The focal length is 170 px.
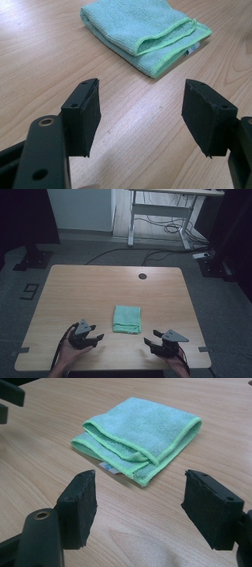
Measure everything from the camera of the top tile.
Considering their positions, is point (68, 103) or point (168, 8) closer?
point (68, 103)

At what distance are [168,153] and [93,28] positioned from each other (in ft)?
0.565

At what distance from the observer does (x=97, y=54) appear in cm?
20.6

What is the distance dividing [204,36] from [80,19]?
173mm

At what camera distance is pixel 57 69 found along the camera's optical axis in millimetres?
191

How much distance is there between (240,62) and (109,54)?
0.539 feet

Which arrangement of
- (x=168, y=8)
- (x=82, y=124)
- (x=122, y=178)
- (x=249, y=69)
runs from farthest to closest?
(x=168, y=8)
(x=249, y=69)
(x=122, y=178)
(x=82, y=124)

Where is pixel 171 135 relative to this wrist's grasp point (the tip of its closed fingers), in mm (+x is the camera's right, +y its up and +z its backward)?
(28, -35, -40)

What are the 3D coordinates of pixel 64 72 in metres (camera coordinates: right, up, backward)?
(-0.067, 0.025, -0.189)

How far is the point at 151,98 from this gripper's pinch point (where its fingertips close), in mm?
64

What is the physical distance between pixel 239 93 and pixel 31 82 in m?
0.222

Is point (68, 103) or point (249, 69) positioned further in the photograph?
point (249, 69)

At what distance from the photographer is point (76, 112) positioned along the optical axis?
6.7 cm

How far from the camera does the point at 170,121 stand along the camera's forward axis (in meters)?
0.160

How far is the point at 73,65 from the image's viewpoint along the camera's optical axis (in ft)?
0.640

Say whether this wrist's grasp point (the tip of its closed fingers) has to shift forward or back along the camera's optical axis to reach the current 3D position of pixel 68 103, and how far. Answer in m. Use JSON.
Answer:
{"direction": "back", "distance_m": 0.041}

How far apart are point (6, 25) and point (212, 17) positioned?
0.983 ft

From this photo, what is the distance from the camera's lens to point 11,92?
0.561 ft

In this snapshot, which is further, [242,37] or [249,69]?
[242,37]

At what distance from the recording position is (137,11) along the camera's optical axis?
21.6 centimetres

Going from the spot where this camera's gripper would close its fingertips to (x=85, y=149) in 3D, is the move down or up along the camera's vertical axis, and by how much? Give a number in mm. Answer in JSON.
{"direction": "down", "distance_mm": 21}

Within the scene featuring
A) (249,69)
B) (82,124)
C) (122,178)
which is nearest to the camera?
(82,124)

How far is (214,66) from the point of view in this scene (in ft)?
0.667

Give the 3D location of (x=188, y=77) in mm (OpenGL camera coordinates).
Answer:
(71, 19, -191)

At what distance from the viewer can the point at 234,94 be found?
0.180 meters

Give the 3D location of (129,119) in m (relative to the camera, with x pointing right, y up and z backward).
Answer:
(0.003, -0.023, -0.159)

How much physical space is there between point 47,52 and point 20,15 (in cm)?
9.4
